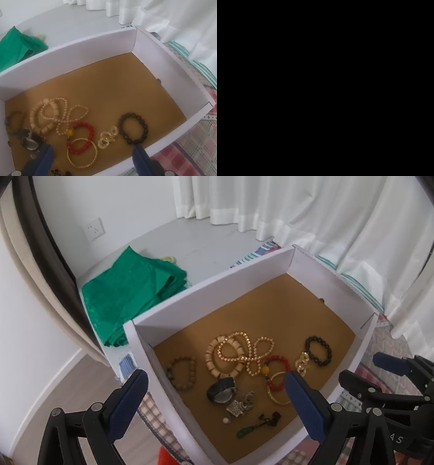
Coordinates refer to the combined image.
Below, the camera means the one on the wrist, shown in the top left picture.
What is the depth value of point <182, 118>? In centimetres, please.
32.2
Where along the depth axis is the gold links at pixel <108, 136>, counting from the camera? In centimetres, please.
28.9
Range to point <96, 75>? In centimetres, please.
39.1
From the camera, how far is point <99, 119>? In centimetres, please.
31.2
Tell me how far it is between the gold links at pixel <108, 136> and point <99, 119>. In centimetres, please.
4.5
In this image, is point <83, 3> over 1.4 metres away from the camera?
no
